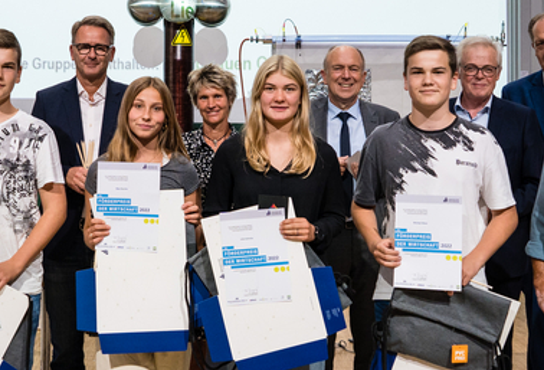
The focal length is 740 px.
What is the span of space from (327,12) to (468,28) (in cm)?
102

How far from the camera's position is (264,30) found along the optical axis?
212 inches

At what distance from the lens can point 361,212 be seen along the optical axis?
2.32m

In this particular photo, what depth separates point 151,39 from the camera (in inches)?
212

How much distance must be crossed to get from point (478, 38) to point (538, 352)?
1333 millimetres

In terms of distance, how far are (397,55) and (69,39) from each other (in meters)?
2.32

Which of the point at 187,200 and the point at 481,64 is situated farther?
the point at 481,64

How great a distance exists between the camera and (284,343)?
82.1 inches

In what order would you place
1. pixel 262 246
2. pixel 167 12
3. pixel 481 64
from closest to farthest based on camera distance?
pixel 262 246 < pixel 481 64 < pixel 167 12

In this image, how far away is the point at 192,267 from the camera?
2.15 metres

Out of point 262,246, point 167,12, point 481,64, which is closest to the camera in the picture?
point 262,246

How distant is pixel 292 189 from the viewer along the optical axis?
2.22 meters

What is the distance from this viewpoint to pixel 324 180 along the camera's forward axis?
2.26 meters

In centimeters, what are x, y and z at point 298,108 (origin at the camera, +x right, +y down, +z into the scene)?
(8, -23, 226)

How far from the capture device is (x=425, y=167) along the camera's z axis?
2224 millimetres

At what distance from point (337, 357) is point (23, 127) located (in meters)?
3.27

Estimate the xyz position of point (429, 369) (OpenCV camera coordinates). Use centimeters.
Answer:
(47, 55, 219)

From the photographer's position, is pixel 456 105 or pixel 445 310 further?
pixel 456 105

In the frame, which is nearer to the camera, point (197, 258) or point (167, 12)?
point (197, 258)

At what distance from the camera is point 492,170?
87.7 inches

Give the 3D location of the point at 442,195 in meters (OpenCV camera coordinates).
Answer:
(0.50, 0.03, 2.18)

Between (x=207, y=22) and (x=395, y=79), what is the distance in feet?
4.44

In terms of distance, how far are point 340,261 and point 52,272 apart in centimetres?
115
